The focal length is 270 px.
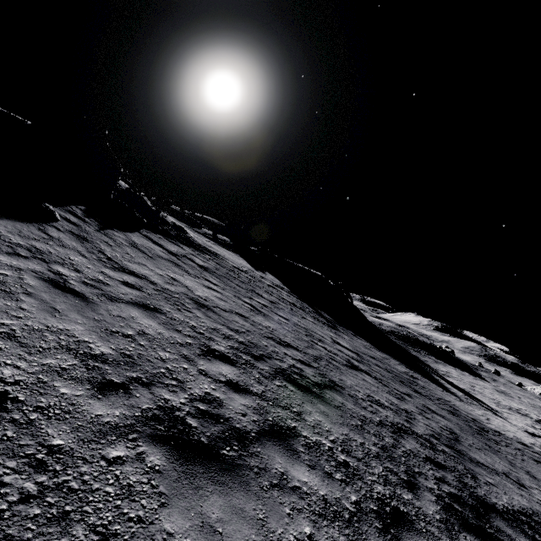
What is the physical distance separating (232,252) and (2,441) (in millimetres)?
33300

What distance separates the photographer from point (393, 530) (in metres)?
3.98

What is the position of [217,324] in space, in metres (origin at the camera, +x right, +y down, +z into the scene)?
(-1.58, 1.61, 8.09)

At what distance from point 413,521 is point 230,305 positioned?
7.96 m

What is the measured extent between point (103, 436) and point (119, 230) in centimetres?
1061

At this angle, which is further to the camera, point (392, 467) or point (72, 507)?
point (392, 467)

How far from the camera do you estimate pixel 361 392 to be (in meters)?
9.23

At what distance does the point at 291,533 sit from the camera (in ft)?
10.1

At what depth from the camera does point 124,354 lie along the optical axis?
450 centimetres

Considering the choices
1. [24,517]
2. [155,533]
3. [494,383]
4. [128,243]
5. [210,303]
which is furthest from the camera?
[494,383]

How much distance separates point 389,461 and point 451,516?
1.25 m

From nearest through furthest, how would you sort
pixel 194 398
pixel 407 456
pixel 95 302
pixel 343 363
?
pixel 194 398 < pixel 95 302 < pixel 407 456 < pixel 343 363

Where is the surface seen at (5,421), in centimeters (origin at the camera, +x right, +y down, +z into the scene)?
(-256, 146, 261)

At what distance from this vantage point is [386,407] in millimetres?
9148

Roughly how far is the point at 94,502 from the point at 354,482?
3.97 metres

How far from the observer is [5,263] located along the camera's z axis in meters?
5.14

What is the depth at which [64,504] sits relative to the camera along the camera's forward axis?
2262 mm

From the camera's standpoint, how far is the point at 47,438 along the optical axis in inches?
105

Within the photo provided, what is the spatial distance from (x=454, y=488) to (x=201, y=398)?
21.0ft

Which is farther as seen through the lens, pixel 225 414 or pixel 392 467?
pixel 392 467

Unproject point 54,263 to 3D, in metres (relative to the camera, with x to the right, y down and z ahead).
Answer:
(-4.96, -0.16, 6.21)

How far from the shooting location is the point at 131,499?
2.56m

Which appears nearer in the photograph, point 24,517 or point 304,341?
point 24,517
